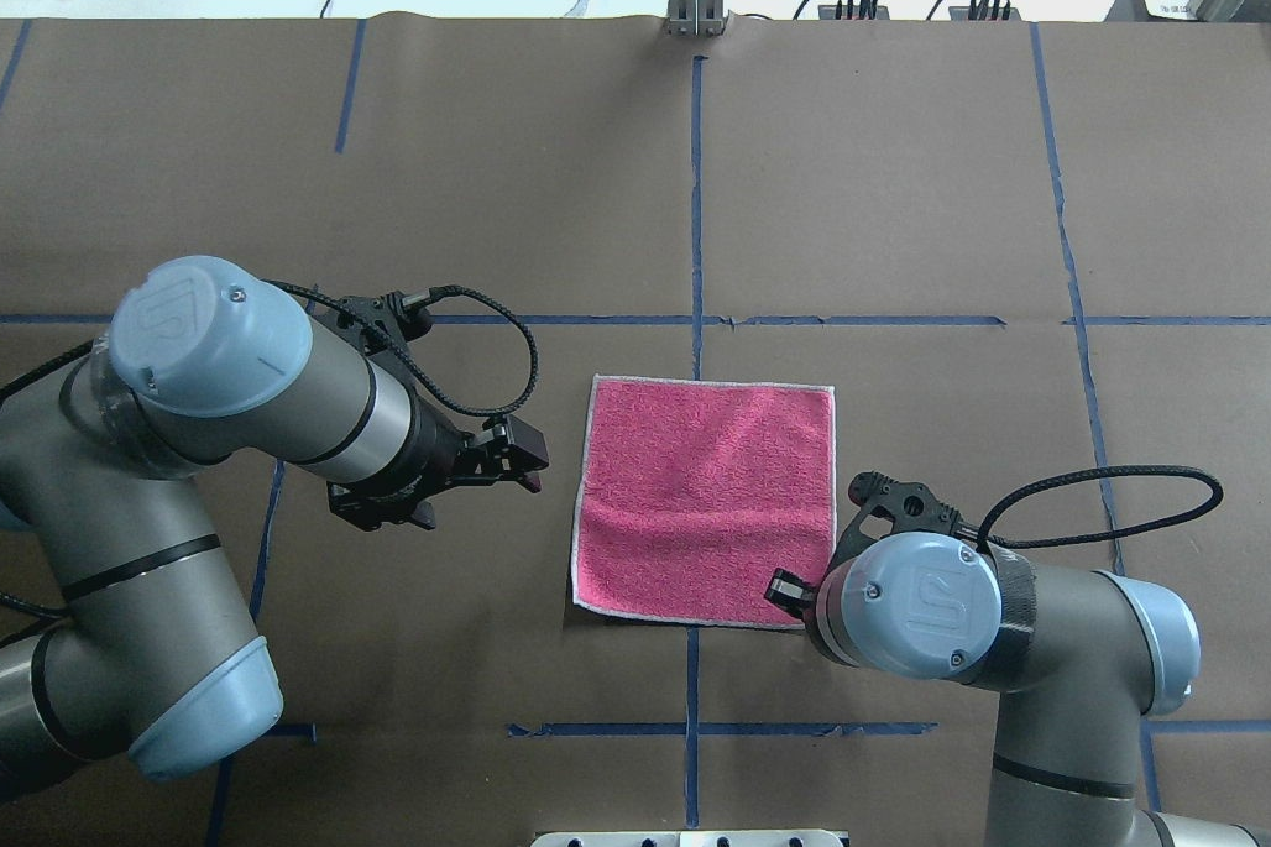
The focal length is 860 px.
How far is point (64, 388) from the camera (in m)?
0.423
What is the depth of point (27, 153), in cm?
96.3
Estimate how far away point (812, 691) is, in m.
0.765
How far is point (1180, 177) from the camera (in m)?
0.967
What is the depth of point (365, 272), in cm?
91.2
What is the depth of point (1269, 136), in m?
0.986
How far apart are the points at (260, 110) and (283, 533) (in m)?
0.503
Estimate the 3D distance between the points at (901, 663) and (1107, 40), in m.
0.904
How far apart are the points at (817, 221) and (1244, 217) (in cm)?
46.6
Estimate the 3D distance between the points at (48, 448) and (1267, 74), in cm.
122.3
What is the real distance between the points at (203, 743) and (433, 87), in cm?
79.0
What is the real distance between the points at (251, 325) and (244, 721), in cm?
20.6
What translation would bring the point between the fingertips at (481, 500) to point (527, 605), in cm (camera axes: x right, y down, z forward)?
1.6, 10.5, 9.6
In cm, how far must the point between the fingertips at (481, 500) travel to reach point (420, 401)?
16.1
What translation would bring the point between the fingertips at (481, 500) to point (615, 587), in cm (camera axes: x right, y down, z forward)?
9.6, 8.9, 9.9
